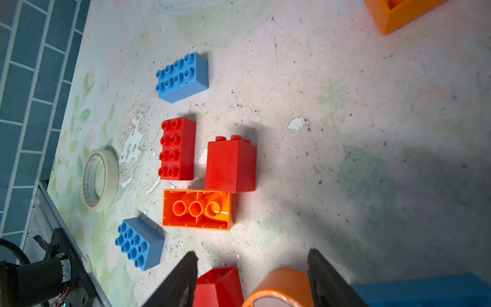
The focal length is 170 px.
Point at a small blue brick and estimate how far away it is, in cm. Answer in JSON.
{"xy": [140, 242], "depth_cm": 20.5}
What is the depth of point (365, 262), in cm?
11.4
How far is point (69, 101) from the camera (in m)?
0.412
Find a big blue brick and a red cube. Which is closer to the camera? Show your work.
Big blue brick: at (183, 78), depth ≈ 19.1 cm
Red cube: at (231, 161), depth ≈ 13.5 cm
Compare the depths: 13.5 < 19.1
Closer: red cube
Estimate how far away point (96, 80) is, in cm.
34.9
